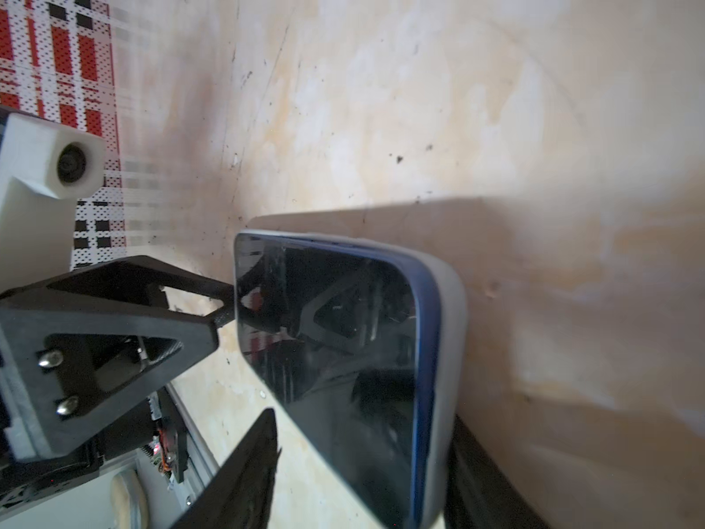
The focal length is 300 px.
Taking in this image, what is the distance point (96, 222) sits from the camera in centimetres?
57.1

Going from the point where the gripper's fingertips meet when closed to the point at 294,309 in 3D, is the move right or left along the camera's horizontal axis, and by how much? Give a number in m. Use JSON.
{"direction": "left", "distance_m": 0.021}

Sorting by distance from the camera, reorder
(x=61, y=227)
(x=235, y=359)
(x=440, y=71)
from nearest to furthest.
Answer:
1. (x=440, y=71)
2. (x=61, y=227)
3. (x=235, y=359)

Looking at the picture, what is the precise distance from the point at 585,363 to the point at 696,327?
0.02 m

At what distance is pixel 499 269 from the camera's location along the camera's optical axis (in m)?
0.08

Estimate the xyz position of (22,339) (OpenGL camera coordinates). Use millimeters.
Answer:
(-130, -28, -117)

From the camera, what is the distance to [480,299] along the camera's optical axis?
8.4cm

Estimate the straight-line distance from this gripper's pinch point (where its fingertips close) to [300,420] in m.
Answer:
0.04

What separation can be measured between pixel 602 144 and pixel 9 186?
0.21 metres

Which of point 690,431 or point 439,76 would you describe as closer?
point 690,431

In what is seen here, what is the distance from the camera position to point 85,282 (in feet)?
0.53

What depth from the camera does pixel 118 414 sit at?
136 millimetres

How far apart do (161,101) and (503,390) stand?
38.1cm

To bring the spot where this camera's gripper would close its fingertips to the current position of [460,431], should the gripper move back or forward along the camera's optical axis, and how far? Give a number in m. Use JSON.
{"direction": "back", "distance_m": 0.017}

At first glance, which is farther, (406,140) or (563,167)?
(406,140)

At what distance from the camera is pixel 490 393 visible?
0.280ft

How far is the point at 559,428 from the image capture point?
0.07 meters

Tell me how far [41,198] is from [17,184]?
1.3cm

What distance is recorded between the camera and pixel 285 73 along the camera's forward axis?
141 millimetres

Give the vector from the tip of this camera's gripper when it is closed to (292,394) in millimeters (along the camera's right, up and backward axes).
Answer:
(-24, -2, -30)

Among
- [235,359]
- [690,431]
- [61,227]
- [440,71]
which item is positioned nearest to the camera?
[690,431]

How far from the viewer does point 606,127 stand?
61mm

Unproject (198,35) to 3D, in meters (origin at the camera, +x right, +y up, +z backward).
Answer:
(-0.116, 0.161, -0.219)

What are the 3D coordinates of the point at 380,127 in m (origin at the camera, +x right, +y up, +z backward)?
(0.010, 0.045, -0.103)

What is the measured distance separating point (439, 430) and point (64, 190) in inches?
7.64

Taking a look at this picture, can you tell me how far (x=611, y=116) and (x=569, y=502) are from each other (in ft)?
0.28

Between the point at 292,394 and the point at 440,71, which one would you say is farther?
the point at 292,394
